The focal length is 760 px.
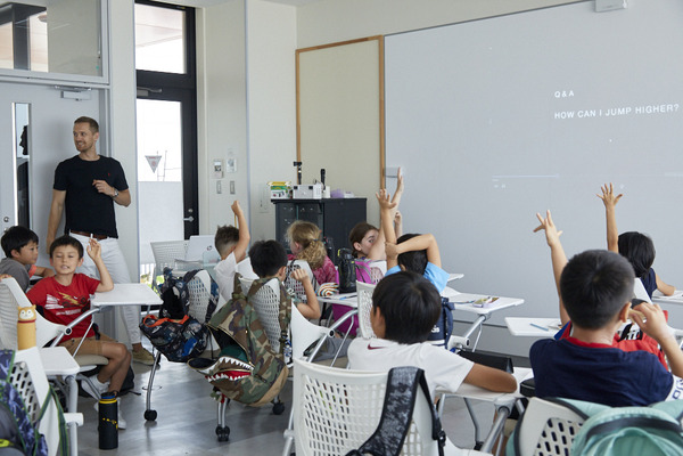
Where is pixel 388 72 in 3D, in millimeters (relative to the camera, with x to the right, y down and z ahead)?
(456, -1500, 7293)

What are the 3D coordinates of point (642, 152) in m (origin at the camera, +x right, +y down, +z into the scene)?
(2.24, -0.56, 5.62)

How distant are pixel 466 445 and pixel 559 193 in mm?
2693

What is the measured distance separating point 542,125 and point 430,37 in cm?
145

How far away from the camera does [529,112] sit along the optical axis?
623 cm

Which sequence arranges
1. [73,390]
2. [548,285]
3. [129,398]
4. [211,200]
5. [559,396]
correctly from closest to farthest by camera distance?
1. [559,396]
2. [73,390]
3. [129,398]
4. [548,285]
5. [211,200]

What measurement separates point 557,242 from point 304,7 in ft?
19.4

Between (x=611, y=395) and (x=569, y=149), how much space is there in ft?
14.2

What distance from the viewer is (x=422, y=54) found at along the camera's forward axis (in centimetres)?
698

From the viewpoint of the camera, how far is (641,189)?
563 cm

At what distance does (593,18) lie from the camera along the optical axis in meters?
5.82

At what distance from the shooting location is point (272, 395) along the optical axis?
3.95 m

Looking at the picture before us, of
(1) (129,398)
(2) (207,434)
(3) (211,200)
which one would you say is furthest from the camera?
(3) (211,200)

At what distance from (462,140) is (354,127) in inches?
54.2

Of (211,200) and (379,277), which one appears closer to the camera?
(379,277)

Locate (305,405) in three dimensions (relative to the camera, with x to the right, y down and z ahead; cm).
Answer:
(-10, 52, 221)

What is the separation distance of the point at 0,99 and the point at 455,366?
517 cm

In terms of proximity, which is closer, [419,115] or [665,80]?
[665,80]

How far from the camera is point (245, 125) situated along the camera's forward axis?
7.96 metres

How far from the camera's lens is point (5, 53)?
6055 mm

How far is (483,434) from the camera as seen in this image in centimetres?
421

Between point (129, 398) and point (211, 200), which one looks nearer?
point (129, 398)

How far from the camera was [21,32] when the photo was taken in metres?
6.14
